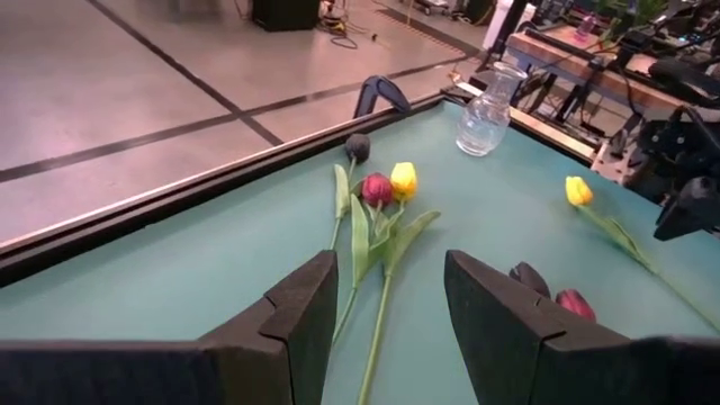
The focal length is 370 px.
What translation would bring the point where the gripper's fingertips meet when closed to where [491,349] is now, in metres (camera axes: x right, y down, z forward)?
(0.017, 0.012, -0.032)

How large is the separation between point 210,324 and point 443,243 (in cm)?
24.4

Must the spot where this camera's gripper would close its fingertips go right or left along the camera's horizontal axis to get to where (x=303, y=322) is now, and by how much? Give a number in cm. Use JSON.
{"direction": "left", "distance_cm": 2.1}

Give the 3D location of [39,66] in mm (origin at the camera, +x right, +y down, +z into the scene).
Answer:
(-1786, -768, 1999)

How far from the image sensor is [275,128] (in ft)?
6.917

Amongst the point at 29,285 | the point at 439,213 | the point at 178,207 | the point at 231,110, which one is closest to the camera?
the point at 29,285

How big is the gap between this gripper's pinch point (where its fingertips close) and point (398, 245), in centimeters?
25.8

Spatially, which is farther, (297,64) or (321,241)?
(297,64)

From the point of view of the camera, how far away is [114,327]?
250mm

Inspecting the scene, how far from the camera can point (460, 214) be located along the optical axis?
0.448m

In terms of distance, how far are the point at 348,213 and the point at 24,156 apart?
1.765 meters

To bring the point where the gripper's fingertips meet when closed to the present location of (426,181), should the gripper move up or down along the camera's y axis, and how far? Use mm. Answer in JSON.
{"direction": "up", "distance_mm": 51}

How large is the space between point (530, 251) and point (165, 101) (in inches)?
85.48

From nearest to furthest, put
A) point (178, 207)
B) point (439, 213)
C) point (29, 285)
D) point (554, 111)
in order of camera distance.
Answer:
point (29, 285) → point (178, 207) → point (439, 213) → point (554, 111)

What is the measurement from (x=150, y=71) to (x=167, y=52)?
34.9 centimetres

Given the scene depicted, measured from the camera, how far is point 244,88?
238.6cm

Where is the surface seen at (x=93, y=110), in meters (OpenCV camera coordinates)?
(-1.359, -0.480, 1.826)

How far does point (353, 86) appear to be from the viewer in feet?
9.378

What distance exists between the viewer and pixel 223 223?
13.56 inches

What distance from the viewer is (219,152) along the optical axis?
181.5 cm

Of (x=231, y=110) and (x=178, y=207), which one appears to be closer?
(x=178, y=207)

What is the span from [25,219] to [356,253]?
4.930 ft

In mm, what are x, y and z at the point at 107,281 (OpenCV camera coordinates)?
(-193, 58, 274)

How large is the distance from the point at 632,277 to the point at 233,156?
1.721 meters

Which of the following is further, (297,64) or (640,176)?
(297,64)

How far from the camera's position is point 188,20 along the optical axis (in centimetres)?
303.4

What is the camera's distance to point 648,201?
545mm
